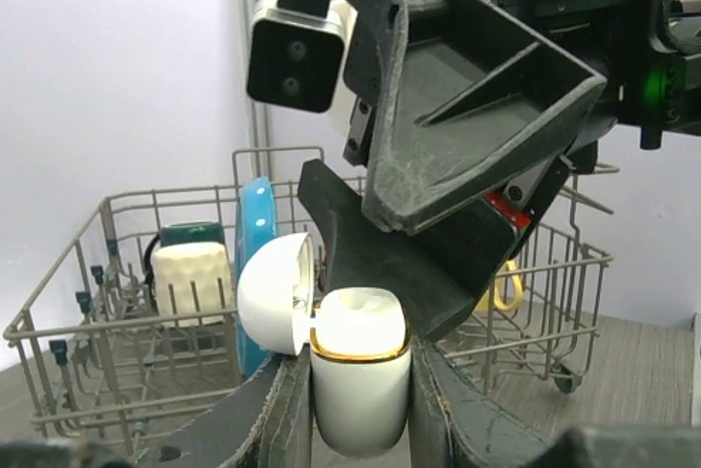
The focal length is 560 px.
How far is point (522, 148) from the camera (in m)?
0.146
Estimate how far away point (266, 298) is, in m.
0.119
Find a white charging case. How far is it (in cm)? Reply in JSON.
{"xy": [361, 390], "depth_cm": 11.8}
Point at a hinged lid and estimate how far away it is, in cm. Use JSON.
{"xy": [273, 296], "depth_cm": 11.9}
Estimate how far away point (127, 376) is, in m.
0.618
